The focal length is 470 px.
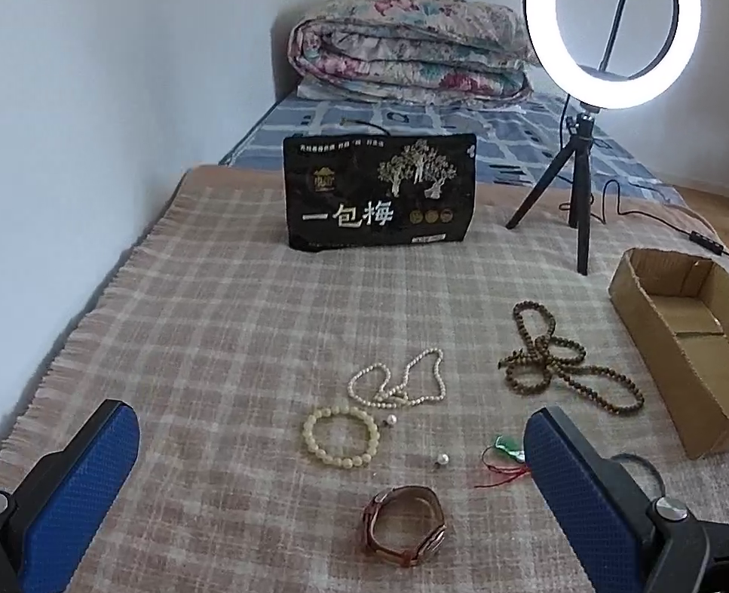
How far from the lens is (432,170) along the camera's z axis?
55.1 cm

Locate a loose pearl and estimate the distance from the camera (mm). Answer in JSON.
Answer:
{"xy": [441, 461], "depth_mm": 340}

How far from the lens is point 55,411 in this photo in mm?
339

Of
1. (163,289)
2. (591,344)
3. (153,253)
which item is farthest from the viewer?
(153,253)

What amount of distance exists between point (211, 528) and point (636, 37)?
213.4 centimetres

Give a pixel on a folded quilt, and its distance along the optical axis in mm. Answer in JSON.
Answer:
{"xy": [409, 48], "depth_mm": 1180}

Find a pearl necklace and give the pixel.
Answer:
[408,384]

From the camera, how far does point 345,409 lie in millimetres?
377

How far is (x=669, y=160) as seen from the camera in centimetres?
178.6

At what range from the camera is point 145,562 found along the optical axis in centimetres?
25.4

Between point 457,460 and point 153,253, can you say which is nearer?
point 457,460

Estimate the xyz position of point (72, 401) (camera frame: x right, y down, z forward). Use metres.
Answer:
(-0.259, 0.098, 0.351)

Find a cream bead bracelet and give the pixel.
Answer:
[341, 437]

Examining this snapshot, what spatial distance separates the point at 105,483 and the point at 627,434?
1.344 ft

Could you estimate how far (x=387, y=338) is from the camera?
45.2 cm

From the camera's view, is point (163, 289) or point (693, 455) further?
point (163, 289)

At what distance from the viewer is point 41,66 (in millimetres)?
322

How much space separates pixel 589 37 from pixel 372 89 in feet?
3.47

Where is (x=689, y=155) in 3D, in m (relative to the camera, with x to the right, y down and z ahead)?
(1.574, -0.640, 1.753)

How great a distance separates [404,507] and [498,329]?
0.23 metres

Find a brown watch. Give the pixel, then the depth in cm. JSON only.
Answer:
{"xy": [405, 527], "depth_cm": 29.9}

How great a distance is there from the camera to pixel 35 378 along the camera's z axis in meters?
0.38

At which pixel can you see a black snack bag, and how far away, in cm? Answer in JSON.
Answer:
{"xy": [379, 199], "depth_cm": 55.8}
